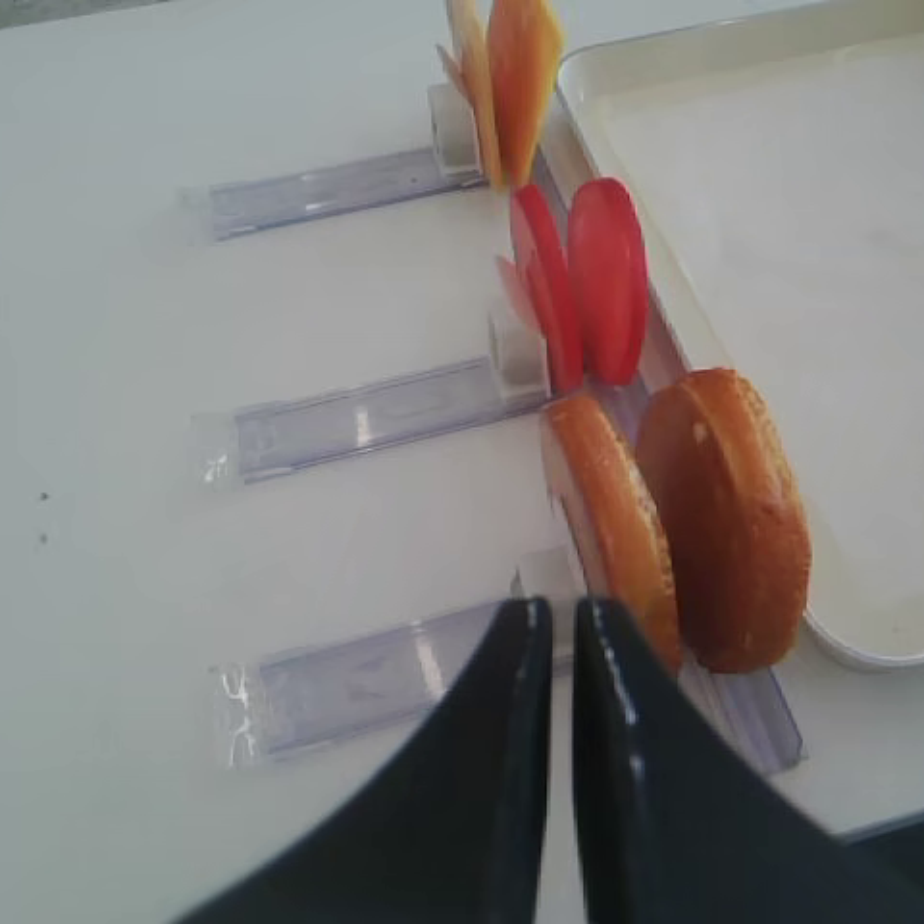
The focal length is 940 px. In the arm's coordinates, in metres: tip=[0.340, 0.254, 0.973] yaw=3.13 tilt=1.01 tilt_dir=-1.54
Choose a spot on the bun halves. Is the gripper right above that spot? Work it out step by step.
Bun halves: pixel (678, 518)
Where the gripper would land: (609, 918)
Offset right in the image ≈ 0.030 m
Offset up in the image ≈ 0.103 m
Image right, in the arm's axes = (cos(yaw), sin(yaw)) = (cos(3.13), sin(3.13)) = (-1.000, 0.012)
Image up, in the arm's axes = (-sin(yaw), cos(yaw)) = (-0.012, -1.000)
Move = offset right × image right + offset up × image up = 0.030 × (-1.000, 0.012) + 0.103 × (-0.012, -1.000) = (-0.031, -0.103) m
Goal = tip + move = (0.340, 0.254) + (-0.031, -0.103) = (0.309, 0.151) m
Length of the move = √((-0.031)² + (-0.103)²) = 0.108 m
Lined up (within 0.02 m)? 0.108 ≥ 0.02, so no
